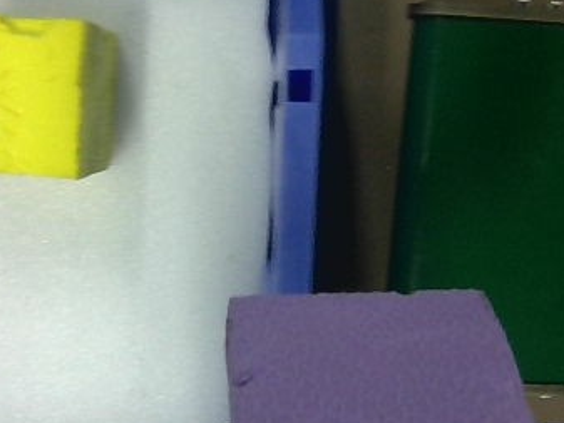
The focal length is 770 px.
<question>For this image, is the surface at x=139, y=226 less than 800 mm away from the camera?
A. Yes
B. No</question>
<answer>A</answer>
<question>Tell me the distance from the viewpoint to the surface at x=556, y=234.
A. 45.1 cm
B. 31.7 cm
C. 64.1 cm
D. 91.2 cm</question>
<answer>B</answer>
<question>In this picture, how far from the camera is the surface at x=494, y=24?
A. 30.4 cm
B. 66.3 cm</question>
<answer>A</answer>
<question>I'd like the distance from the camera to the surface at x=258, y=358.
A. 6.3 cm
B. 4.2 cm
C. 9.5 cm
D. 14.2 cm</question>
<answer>D</answer>
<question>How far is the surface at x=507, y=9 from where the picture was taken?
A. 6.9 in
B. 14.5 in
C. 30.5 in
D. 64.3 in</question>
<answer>B</answer>
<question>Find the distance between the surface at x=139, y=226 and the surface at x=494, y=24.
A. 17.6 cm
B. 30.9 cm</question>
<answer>A</answer>
